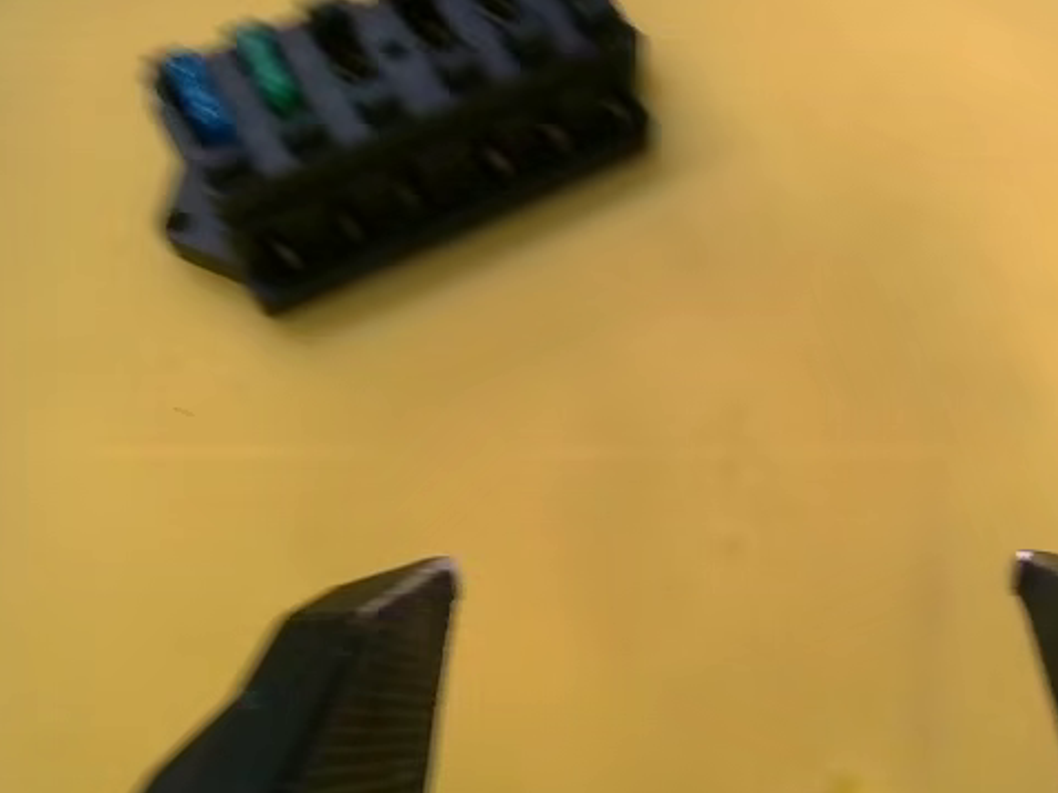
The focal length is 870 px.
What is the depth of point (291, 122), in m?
0.15
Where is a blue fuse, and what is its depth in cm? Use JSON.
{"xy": [187, 80], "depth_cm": 15.6}
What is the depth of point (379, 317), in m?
0.18
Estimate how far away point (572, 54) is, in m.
0.17
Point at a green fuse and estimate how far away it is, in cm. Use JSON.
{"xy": [255, 38], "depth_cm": 16.0}
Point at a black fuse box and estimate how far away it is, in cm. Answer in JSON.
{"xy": [348, 136], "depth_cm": 15.7}
